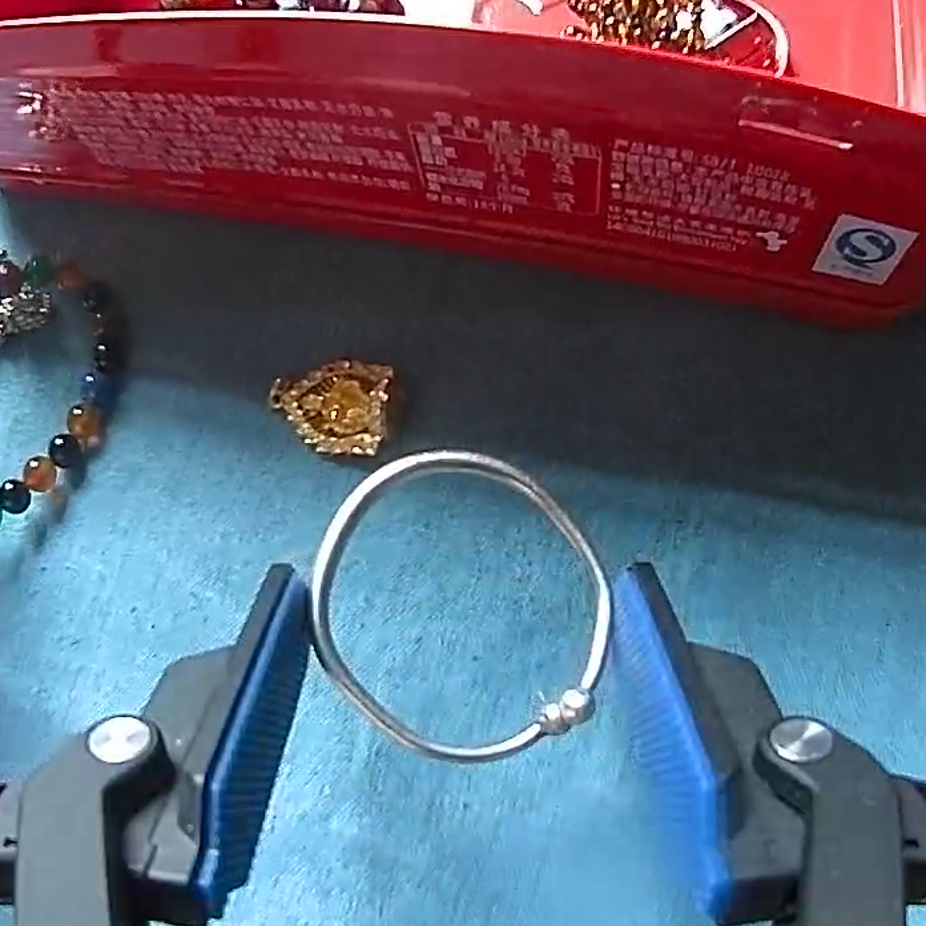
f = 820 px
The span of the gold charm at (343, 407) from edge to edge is 0.8 inches.
